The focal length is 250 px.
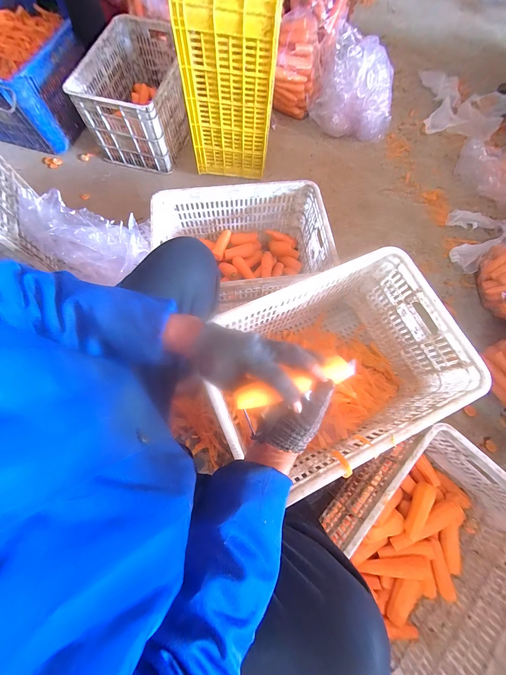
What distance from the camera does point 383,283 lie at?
0.755 meters

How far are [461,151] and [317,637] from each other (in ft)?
6.185

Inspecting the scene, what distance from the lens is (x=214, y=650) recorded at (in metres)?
0.226

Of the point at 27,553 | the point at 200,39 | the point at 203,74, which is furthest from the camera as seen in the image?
the point at 203,74

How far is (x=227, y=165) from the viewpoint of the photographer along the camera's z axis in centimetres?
108.6

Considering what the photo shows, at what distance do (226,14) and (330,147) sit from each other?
69.6cm

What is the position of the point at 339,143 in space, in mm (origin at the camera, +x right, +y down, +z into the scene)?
(424, -946, 1200)

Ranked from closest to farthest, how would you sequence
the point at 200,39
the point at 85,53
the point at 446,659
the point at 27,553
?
the point at 27,553 < the point at 446,659 < the point at 200,39 < the point at 85,53

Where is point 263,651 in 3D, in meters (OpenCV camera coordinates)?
(0.012, 0.371, 0.290)

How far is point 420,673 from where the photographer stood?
0.568 m

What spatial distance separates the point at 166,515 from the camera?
23.1cm

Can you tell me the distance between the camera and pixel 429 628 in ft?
2.009

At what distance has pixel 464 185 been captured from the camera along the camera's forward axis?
1.188 meters

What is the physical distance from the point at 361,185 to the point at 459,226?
473mm

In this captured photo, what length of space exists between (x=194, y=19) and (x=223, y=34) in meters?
0.092

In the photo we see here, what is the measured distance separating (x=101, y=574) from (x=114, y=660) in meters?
0.042

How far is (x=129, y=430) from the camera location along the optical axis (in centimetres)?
28.0

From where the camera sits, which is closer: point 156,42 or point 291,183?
point 291,183

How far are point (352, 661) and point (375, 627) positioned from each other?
0.139 feet

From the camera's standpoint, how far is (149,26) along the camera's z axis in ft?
3.369

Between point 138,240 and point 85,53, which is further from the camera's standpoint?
point 85,53

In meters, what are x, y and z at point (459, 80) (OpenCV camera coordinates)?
(1.177, -1.464, 1.397)

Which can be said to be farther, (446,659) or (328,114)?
(328,114)
